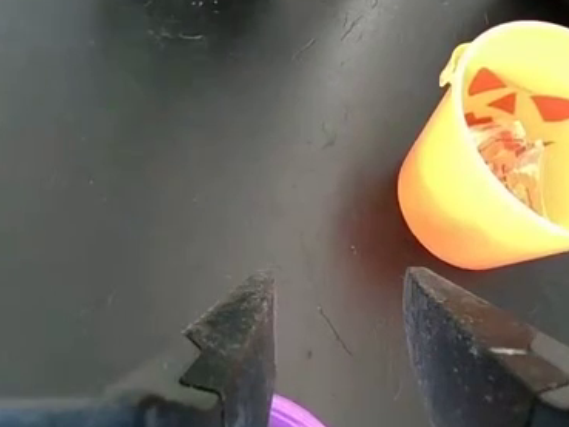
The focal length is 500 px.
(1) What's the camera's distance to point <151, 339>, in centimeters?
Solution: 29.8 cm
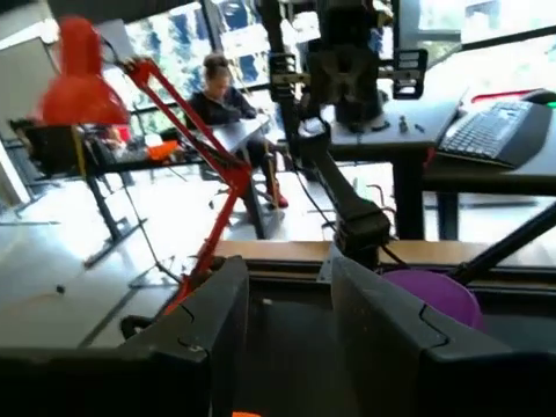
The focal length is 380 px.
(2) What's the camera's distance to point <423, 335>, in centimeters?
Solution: 6.3 cm
